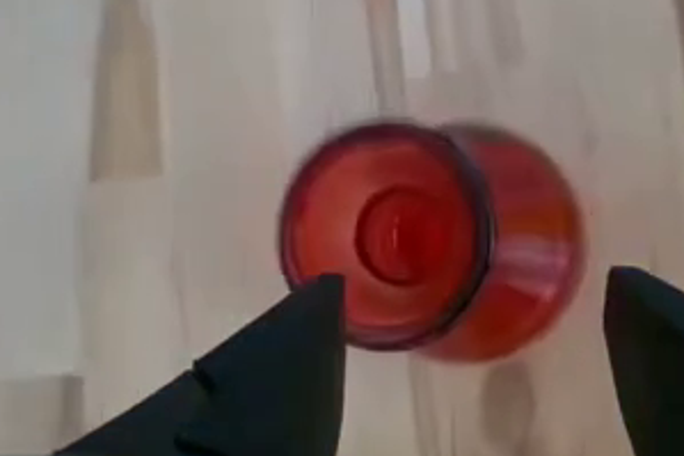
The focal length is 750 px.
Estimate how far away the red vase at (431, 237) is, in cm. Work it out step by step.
Physical span ≈ 4.0 cm
Edge pixels: (428, 353), (435, 130)
Span in the image = sqrt((435 - 428)^2 + (353 - 130)^2) = 223 px
Depth = focal length * physical span / span in the image = 750 * 4.0 / 223 = 13.5 cm
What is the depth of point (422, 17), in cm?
24.8
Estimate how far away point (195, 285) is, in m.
0.262
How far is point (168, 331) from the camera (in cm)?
26.3
